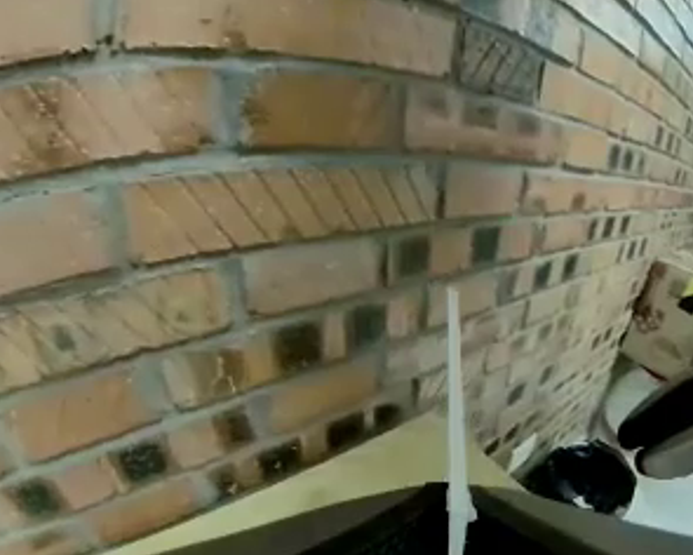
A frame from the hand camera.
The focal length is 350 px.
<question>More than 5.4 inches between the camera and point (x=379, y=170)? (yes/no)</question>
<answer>yes</answer>
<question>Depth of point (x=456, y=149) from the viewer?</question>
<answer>11.9 inches</answer>
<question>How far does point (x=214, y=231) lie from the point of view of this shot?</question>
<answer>9.4 inches</answer>
